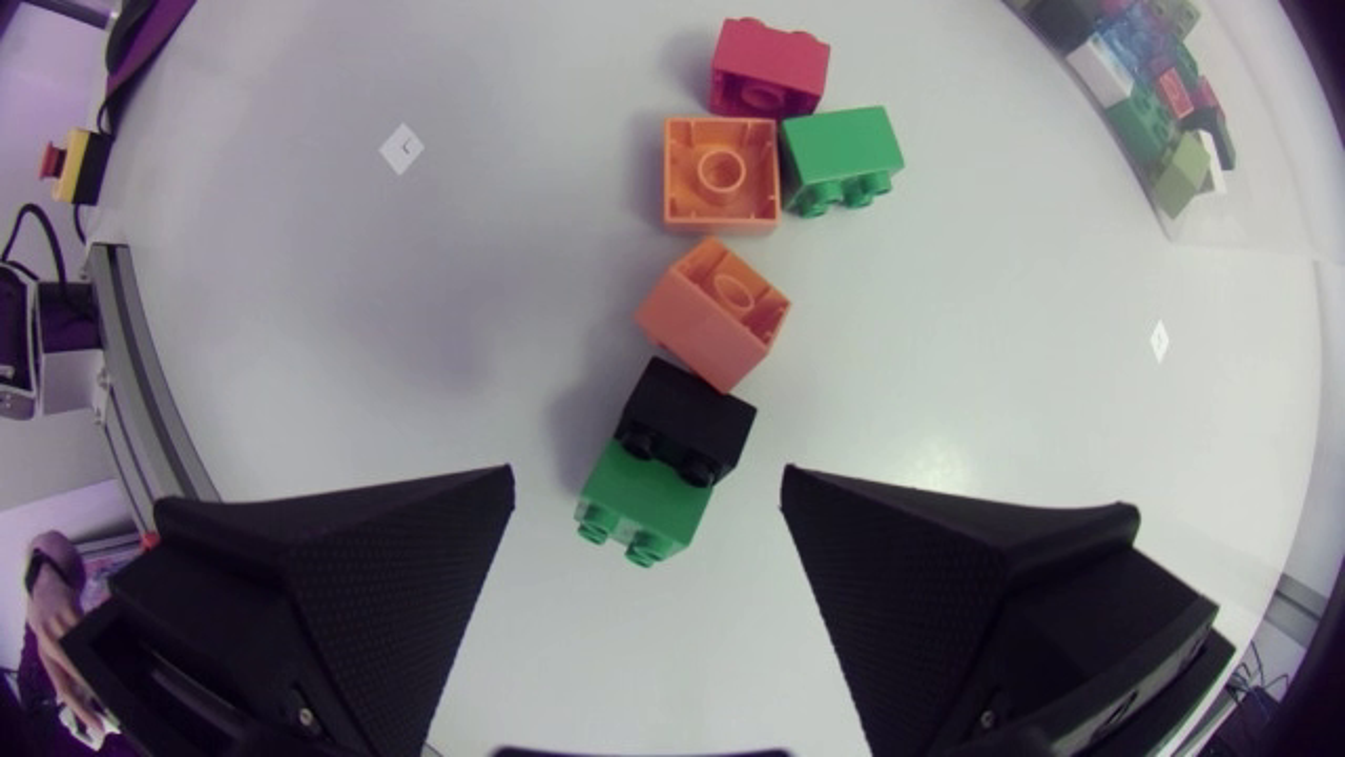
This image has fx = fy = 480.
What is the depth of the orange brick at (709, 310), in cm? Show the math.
True span ≈ 3.1 cm
Endpoints: (665, 273), (764, 357)
Span in pixels = √((764 − 665)² + (357 − 273)²) = 130 px
Distance = focal length × true span / span in pixels = 480 × 3.1 / 130 = 11.4 cm
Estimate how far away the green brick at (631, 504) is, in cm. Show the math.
True span ≈ 3.1 cm
Endpoints: (586, 482), (691, 534)
Span in pixels = √((691 − 586)² + (534 − 482)²) = 117 px
Distance = focal length × true span / span in pixels = 480 × 3.1 / 117 = 12.7 cm
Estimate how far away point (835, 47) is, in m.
0.137
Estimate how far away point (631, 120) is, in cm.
14.6
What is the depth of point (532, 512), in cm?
15.7
